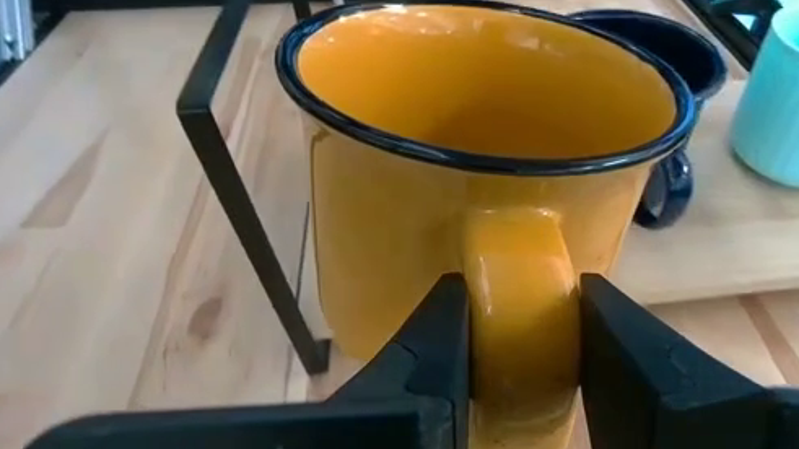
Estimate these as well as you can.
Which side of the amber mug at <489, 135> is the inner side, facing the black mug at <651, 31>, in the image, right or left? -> right
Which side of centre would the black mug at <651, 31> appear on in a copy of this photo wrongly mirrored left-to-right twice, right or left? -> right
